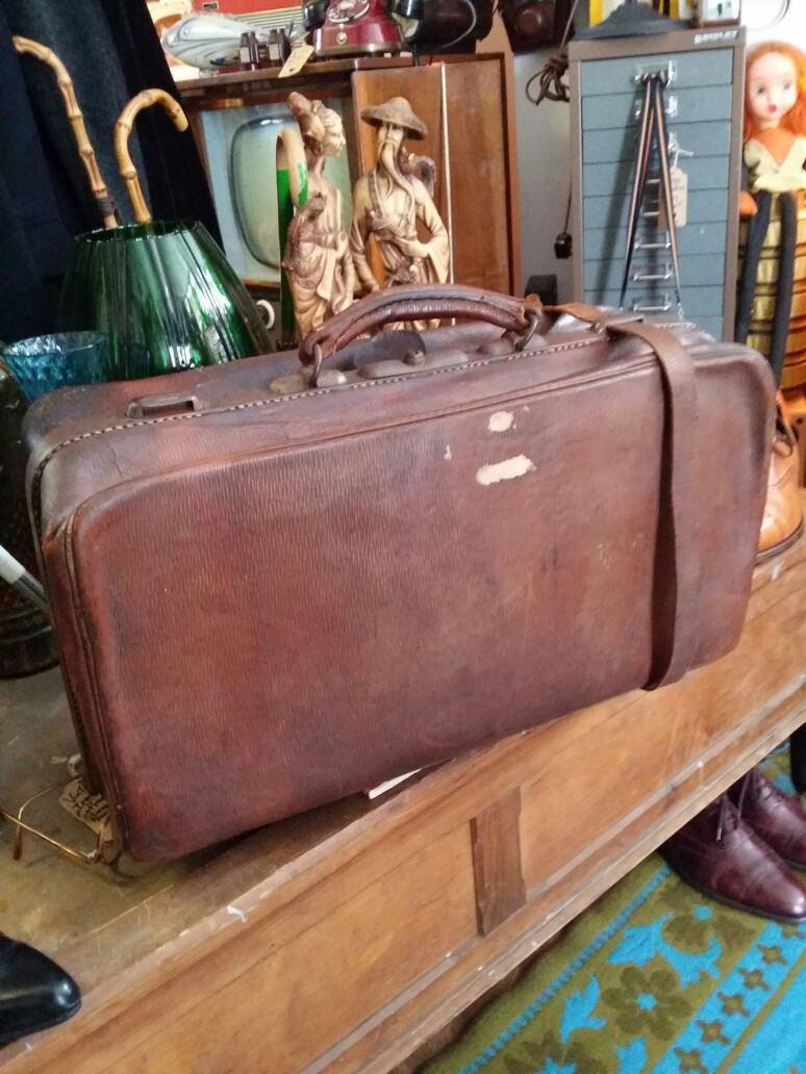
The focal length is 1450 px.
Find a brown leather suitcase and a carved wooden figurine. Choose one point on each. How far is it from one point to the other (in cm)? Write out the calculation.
Brown leather suitcase: pixel (387, 550), depth ≈ 122.2 cm
Carved wooden figurine: pixel (313, 215), depth ≈ 146.0 cm
Offset in the image plane ≈ 34.2 cm
Depth offset = 146.0 − 122.2 = 23.8 cm
Total distance = √(offset in the image plane² + depth offset²) = √(34.2² + 23.8²) = 41.7 cm
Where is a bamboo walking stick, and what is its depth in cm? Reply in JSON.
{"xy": [74, 123], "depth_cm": 154.1}
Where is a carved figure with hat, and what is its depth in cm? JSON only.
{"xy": [398, 206], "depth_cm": 152.4}
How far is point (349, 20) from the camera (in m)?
1.923
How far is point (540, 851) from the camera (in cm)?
151.3
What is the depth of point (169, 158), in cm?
187.3
